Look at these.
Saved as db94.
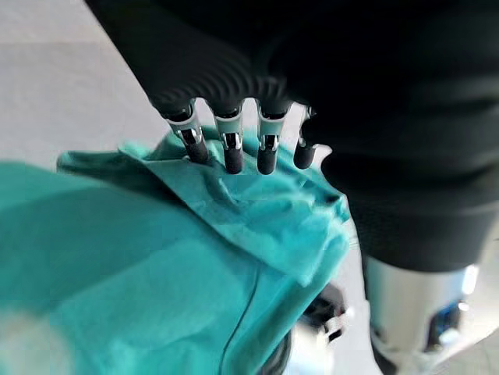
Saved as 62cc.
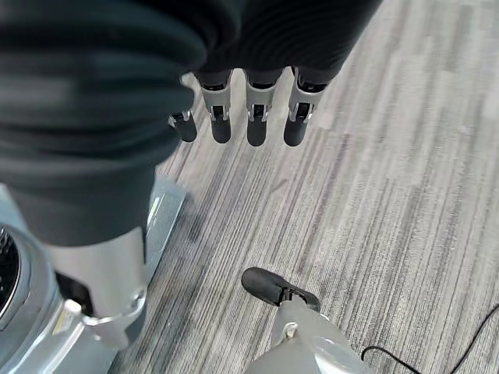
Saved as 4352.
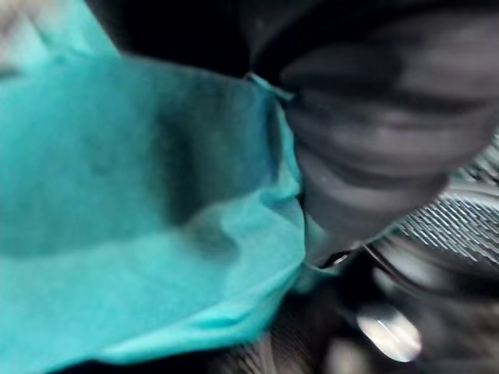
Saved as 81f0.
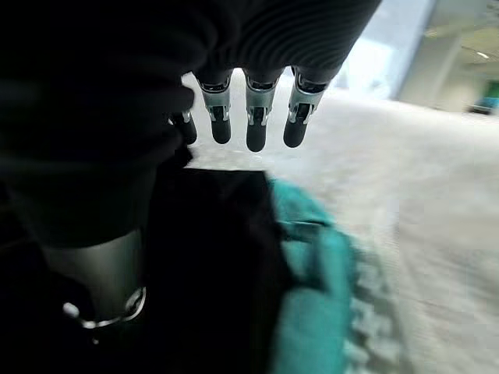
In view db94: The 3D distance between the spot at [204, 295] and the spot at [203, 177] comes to 0.085 m.
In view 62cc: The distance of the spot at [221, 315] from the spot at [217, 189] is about 0.317 m.
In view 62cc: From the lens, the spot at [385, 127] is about 0.608 m away.
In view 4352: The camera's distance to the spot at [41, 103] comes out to 0.088 m.
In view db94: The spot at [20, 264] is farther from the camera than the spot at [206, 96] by 0.049 m.
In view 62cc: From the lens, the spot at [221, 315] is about 0.596 m away.
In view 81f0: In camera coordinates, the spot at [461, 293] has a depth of 0.111 m.
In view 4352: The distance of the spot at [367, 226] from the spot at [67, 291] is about 0.098 m.
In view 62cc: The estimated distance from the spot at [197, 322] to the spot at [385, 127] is 0.668 m.
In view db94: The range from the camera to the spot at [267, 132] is 0.132 m.
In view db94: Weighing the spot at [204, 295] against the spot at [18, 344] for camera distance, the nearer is the spot at [18, 344].
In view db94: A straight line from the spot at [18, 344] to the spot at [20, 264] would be 0.042 m long.
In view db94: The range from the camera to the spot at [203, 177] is 0.173 m.
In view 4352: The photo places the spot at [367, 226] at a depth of 0.075 m.
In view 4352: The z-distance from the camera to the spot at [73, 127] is 0.088 m.
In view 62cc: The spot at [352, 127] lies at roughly 0.621 m from the camera.
